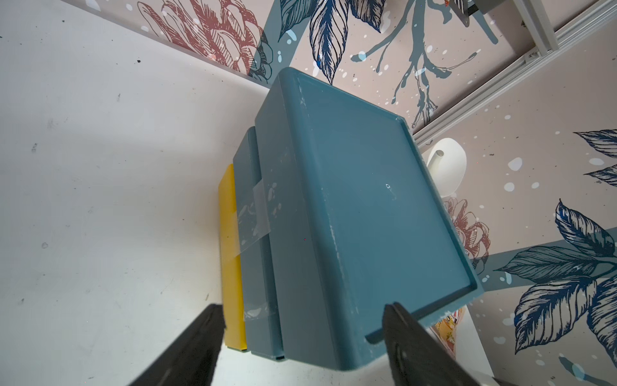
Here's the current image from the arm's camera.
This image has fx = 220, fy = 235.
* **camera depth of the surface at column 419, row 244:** 187 mm.
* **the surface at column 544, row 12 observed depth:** 473 mm.
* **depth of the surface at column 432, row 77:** 664 mm.
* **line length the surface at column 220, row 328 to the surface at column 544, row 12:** 798 mm.
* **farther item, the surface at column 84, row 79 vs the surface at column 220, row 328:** The surface at column 84, row 79.
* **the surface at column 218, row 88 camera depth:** 438 mm.
